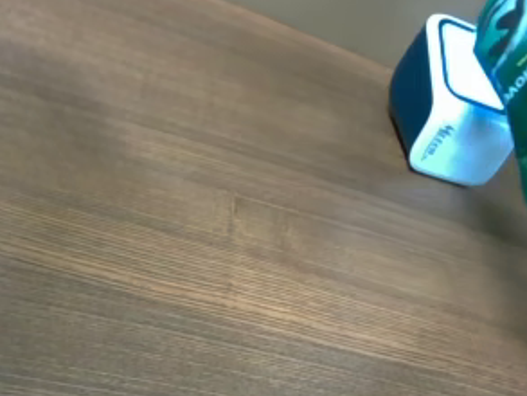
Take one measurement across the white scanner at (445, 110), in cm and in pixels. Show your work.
Actual span ≈ 13.5 cm
Opposite edges: (419, 35), (472, 184)
Span in pixels = √((472 - 419)² + (184 - 35)²) = 158 px
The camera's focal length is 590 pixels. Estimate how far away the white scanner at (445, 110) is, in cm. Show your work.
Depth = focal length · actual span / span in pixels = 590 · 13.5 / 158 = 50.4 cm
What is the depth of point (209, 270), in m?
0.338
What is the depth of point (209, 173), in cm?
39.0
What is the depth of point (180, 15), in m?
0.509
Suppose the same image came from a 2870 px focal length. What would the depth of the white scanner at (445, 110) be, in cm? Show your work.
Depth = focal length · actual span / span in pixels = 2870 · 13.5 / 158 = 245.2 cm
